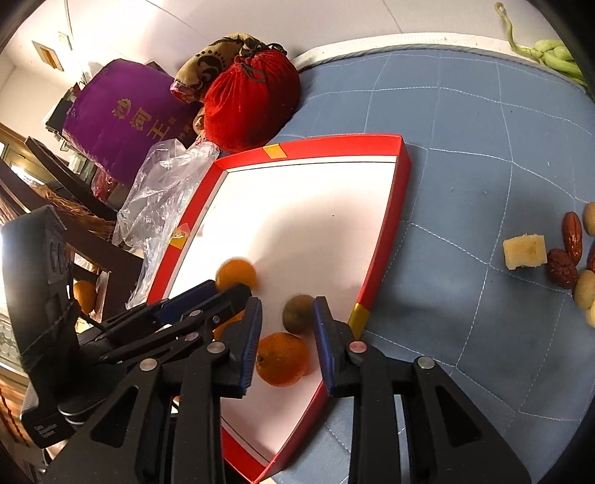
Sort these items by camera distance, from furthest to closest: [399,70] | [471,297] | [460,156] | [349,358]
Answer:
[399,70], [460,156], [471,297], [349,358]

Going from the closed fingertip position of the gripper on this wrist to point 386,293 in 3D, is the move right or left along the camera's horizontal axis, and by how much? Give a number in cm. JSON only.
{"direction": "right", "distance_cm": 6.1}

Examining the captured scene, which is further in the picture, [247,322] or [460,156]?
[460,156]

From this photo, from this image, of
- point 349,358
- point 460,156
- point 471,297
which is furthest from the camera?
point 460,156

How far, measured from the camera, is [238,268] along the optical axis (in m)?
0.175

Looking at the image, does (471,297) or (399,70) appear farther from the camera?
(399,70)

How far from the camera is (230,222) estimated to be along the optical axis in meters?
0.260

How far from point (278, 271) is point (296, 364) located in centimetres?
8.1

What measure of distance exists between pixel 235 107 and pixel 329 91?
0.395 ft

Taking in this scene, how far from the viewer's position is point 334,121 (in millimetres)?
214

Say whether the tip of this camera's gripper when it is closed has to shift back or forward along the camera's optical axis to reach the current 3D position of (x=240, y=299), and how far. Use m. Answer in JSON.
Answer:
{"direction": "forward", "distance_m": 0.024}

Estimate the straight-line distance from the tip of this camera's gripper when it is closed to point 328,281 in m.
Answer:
0.039

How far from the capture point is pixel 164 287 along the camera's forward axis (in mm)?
285

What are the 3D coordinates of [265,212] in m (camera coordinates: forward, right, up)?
(0.227, -0.020, 0.031)

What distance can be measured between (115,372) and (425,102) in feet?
0.928

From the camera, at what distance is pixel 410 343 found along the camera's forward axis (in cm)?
10.8

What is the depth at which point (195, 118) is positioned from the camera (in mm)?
417

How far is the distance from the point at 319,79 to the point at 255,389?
364mm

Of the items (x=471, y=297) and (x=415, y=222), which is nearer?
(x=471, y=297)

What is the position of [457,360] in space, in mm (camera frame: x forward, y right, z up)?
(86, 95, -64)

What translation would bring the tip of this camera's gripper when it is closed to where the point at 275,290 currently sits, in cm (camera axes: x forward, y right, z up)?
(5.1, -1.0, -0.1)

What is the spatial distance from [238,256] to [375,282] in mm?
143

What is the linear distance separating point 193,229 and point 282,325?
8.09 inches

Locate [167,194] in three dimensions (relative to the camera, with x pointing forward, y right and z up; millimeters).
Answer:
(338, -195, 80)

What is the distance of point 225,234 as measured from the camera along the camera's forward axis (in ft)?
0.843

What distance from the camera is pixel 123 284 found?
37.0 centimetres

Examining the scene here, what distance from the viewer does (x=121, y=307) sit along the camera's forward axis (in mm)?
347
